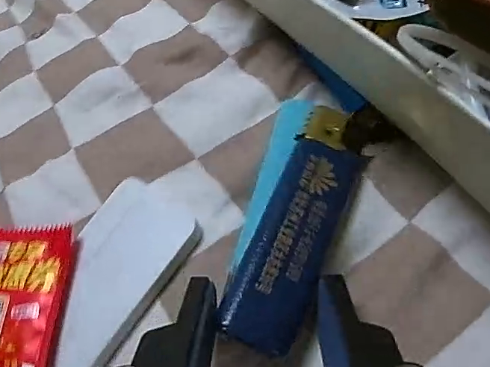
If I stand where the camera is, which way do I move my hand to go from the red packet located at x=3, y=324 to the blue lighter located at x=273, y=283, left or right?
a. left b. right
b. right
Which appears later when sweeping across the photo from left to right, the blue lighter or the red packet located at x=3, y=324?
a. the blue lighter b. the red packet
a. the blue lighter
